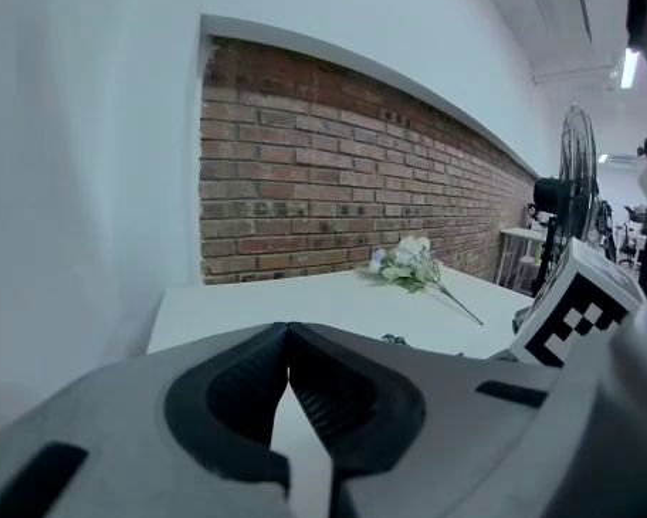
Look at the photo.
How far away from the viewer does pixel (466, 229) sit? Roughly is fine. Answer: That's 137 cm.
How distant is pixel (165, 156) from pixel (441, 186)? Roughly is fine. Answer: Close to 127 cm.
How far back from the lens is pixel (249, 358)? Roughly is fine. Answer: 8 cm or so.
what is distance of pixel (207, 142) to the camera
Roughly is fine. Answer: Looks like 49 cm.
